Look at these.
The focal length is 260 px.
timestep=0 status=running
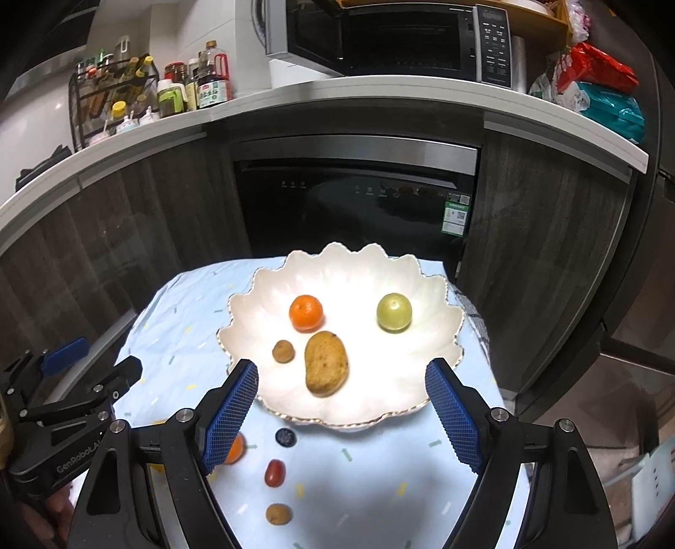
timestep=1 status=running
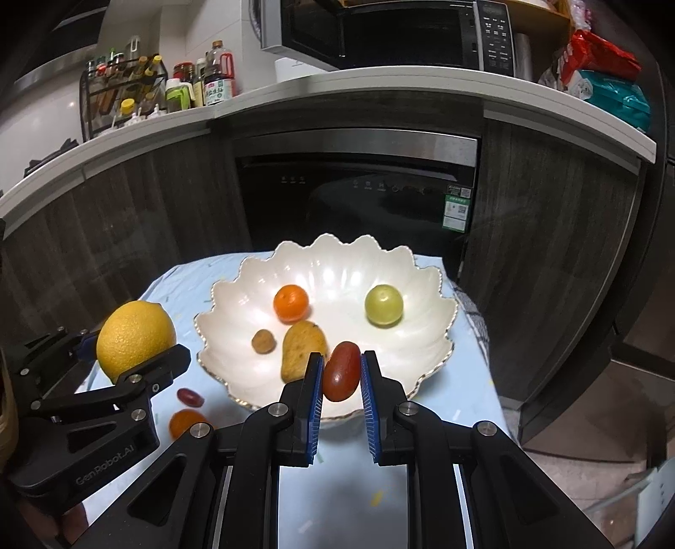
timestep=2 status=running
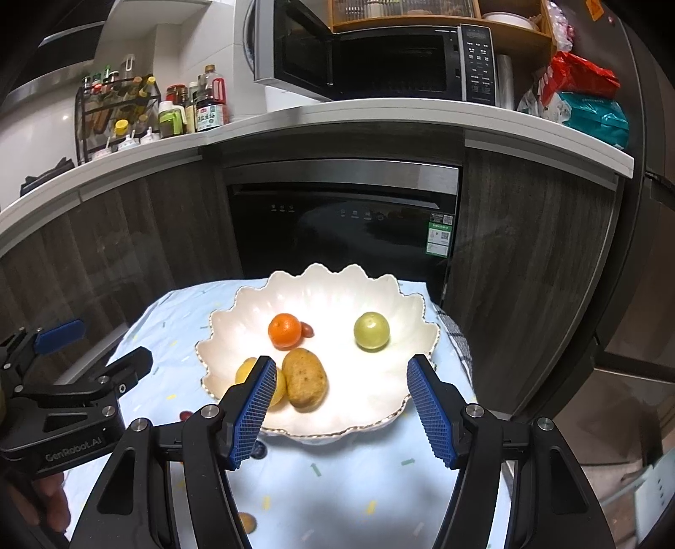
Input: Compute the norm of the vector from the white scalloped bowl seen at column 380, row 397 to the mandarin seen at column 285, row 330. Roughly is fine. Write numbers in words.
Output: fifteen centimetres
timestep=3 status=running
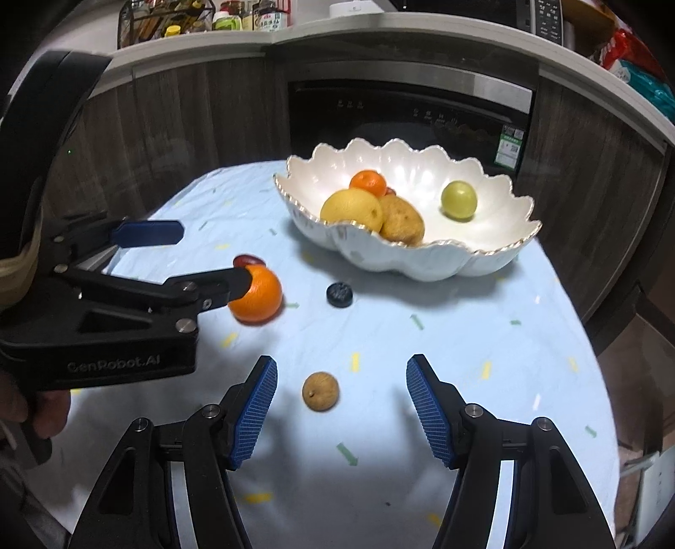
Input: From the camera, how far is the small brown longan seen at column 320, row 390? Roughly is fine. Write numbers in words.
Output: fourteen centimetres
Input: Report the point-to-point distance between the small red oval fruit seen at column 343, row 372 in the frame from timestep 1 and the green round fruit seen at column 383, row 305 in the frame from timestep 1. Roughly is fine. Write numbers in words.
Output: nineteen centimetres
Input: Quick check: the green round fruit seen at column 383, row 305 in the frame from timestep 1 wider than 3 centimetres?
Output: yep
